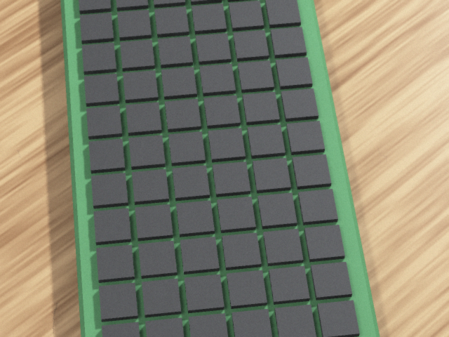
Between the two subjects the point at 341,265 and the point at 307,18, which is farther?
the point at 307,18

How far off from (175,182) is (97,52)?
0.085 meters

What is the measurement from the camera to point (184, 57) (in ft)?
1.972

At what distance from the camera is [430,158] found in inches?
23.36

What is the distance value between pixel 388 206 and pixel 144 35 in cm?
14.8

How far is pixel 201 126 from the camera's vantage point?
0.584 m

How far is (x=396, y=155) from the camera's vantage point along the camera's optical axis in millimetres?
594

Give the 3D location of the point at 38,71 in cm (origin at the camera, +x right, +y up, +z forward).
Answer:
(-9.5, 4.9, 61.6)

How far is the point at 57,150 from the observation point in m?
0.592

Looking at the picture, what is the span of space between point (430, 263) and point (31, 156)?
0.650ft

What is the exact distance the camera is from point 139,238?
1.802ft

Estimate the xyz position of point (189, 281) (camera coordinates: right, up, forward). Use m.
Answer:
(-0.015, -0.050, 0.538)

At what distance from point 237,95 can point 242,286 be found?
10.5cm

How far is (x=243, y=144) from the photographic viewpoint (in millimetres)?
579

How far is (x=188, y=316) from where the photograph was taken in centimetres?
53.3

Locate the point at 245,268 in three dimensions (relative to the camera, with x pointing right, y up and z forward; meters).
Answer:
(0.009, -0.045, 0.545)

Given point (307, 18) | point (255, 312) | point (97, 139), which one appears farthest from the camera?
point (307, 18)

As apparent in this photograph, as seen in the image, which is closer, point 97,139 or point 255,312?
point 255,312

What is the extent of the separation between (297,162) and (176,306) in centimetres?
9.3

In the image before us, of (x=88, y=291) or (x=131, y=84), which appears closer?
(x=88, y=291)

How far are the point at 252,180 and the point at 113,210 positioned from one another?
2.63 inches

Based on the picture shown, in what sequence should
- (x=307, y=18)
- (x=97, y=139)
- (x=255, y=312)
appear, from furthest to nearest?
(x=307, y=18) > (x=97, y=139) > (x=255, y=312)

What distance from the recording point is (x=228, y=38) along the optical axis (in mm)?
612
